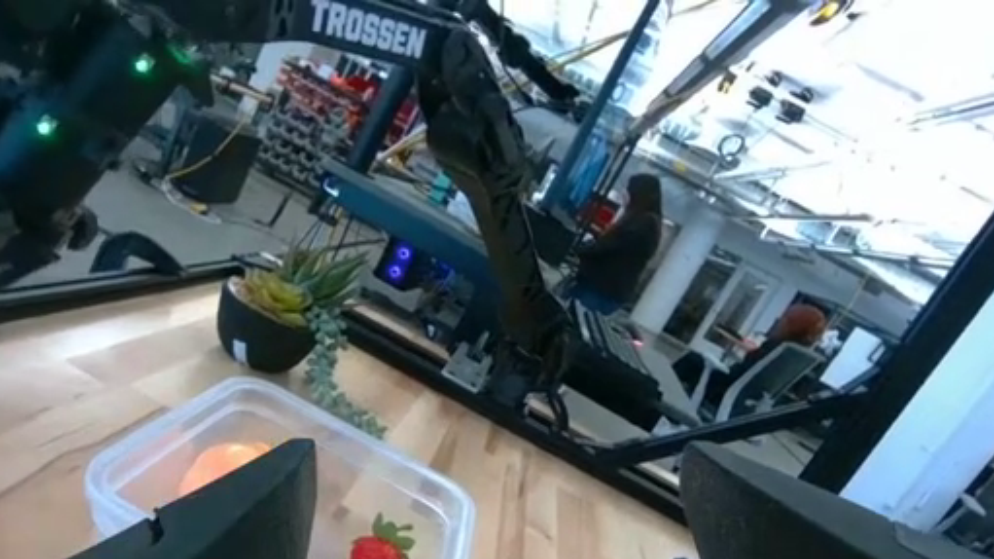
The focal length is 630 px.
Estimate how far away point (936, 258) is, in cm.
394.7
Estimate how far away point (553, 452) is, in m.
0.745
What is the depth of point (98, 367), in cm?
45.0
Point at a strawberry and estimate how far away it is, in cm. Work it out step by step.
Position in the image: (382, 548)
Opposite edges: (352, 545), (407, 557)
Size in pixels = √((407 − 352)² + (557 − 545)²) = 56 px
Physical size ≈ 3.2 cm
Depth = focal length × physical size / size in pixels = 630 × 3.2 / 56 = 36.0 cm
